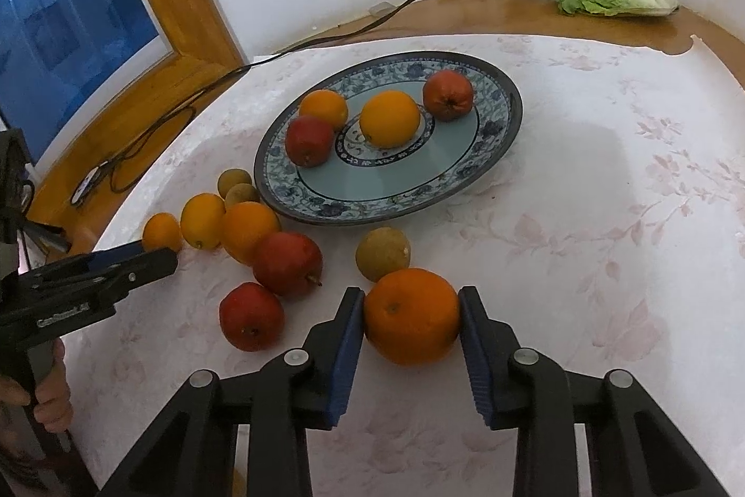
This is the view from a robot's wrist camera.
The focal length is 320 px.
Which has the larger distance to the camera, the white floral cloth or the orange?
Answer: white floral cloth
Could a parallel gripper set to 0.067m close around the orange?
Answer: Yep.
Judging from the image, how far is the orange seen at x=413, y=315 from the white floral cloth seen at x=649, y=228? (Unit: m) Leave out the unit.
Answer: 0.12
